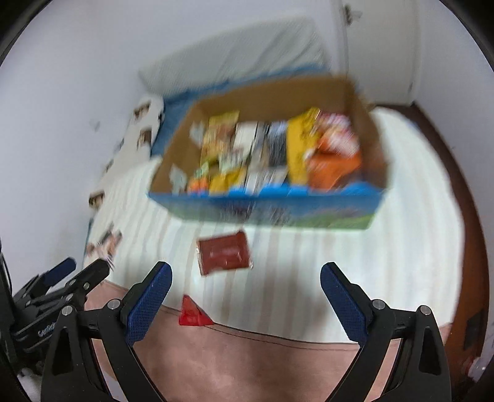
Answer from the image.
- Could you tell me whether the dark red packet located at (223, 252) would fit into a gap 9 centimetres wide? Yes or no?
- Yes
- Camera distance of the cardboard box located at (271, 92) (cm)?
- 30.4 centimetres
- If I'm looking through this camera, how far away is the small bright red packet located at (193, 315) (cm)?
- 25.9 centimetres
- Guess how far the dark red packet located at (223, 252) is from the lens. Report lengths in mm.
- 288 millimetres
